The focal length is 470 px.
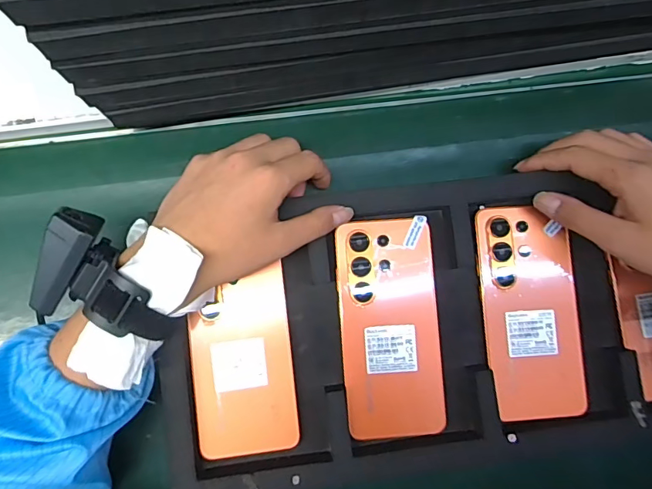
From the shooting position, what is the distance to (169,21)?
0.26 m

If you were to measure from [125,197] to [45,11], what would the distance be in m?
0.17

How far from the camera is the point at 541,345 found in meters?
0.38

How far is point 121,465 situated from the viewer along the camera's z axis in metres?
0.37

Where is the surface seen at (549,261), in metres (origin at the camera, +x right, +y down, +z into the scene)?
(0.182, 0.014, 0.383)

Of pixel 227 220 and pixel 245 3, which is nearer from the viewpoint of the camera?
pixel 245 3

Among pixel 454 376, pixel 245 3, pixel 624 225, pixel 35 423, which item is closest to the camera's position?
pixel 245 3

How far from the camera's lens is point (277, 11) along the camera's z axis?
0.27m

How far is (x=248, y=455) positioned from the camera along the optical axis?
356 millimetres

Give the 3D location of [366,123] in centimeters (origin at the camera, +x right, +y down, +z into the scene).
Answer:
(3.5, -10.5, 40.4)

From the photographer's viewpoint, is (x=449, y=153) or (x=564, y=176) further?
(x=449, y=153)

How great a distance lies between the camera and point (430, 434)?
1.210 ft

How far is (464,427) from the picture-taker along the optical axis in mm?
380

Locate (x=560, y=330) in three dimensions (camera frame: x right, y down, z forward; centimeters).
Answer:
(19.1, 7.0, 38.5)

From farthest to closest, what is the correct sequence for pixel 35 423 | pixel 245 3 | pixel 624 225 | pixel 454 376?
pixel 454 376 > pixel 624 225 > pixel 35 423 > pixel 245 3

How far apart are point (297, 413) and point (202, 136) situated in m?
0.24

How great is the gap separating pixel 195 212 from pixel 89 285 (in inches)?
3.35

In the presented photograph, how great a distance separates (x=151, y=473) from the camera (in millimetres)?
371

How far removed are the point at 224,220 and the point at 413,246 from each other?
0.15 meters

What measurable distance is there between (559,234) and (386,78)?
0.623ft

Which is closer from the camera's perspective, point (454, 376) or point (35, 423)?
point (35, 423)

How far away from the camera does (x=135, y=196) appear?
15.24 inches

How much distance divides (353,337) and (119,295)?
0.576 feet
